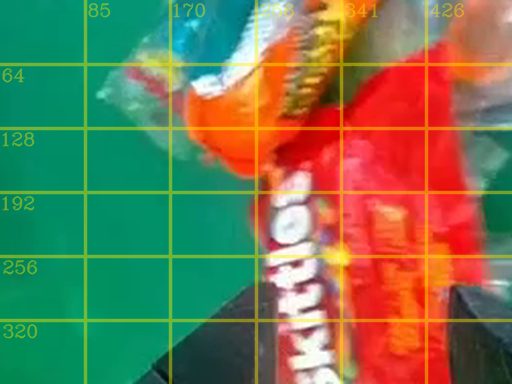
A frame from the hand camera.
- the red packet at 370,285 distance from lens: 149 mm
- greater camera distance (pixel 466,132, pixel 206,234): Pixel 206,234
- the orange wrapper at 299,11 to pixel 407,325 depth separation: 22 mm
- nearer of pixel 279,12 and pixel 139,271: Pixel 279,12
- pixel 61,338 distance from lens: 216 mm
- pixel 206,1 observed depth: 189 mm
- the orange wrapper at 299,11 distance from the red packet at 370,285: 69 mm
